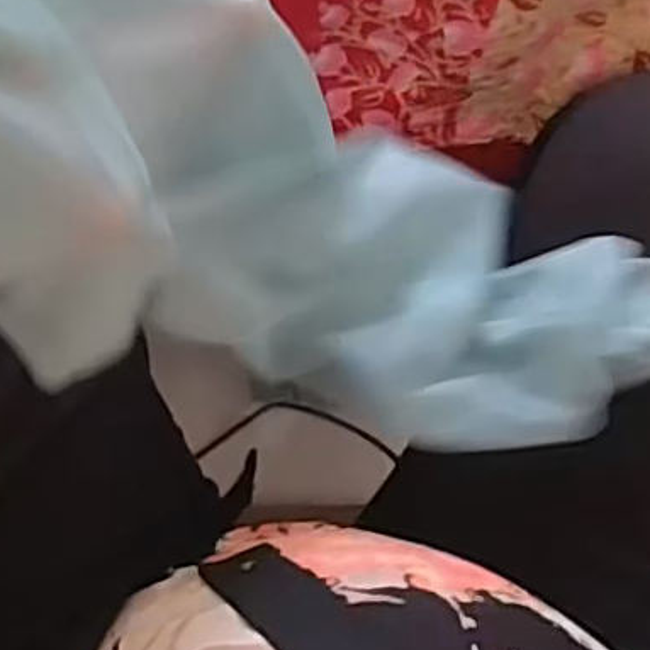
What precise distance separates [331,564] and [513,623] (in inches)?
2.76

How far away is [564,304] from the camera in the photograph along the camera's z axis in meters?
0.392

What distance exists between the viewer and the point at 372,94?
0.499m

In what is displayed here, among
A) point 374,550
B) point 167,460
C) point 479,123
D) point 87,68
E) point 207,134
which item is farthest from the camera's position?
point 479,123

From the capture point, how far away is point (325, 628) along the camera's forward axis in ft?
1.118

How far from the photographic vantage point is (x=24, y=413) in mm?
389

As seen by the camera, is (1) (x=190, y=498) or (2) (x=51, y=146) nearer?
(2) (x=51, y=146)

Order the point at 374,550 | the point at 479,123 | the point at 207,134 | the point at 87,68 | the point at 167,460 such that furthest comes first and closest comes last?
the point at 479,123 → the point at 167,460 → the point at 374,550 → the point at 207,134 → the point at 87,68

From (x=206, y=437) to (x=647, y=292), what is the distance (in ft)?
1.380

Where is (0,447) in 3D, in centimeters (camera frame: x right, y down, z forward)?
(-13.3, 5.0, 38.0)

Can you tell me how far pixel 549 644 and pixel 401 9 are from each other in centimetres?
28.9

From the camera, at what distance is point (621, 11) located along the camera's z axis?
465 millimetres

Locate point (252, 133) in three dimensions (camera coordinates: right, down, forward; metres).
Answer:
(-0.021, -0.054, 0.263)

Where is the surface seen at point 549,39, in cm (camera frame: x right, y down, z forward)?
(11.2, -14.4, 48.4)

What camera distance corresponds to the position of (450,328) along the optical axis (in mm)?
408

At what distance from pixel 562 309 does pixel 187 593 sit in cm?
18.6

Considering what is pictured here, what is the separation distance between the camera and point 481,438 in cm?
39.2

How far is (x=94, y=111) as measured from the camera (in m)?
0.205

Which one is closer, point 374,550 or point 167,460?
point 374,550

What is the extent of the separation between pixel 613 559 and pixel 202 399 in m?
0.364

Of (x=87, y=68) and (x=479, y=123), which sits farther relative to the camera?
(x=479, y=123)

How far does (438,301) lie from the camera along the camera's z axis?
0.409 meters
